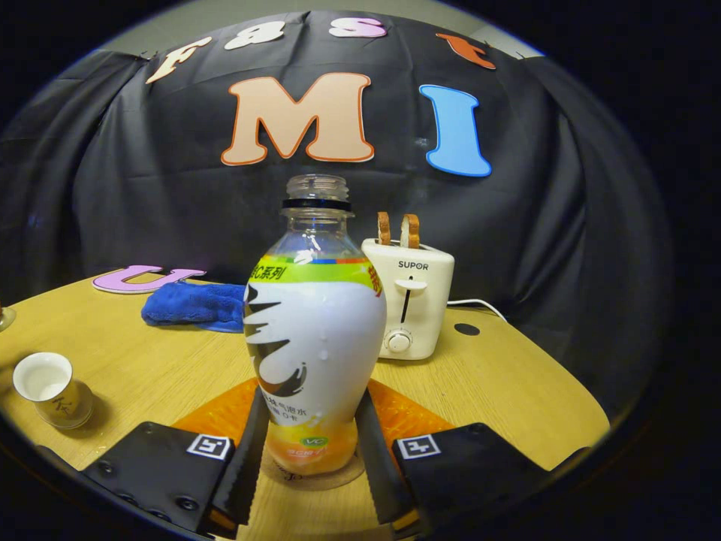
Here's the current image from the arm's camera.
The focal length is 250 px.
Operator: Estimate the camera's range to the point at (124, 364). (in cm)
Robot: about 17.7 centimetres
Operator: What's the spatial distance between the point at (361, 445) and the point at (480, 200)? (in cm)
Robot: about 59.8 centimetres
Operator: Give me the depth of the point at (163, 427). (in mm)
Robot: about 48 millimetres
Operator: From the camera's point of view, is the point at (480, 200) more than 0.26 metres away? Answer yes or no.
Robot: yes
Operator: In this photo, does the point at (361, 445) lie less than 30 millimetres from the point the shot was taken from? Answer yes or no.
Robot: no
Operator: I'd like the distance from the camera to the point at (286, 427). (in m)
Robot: about 0.086 metres
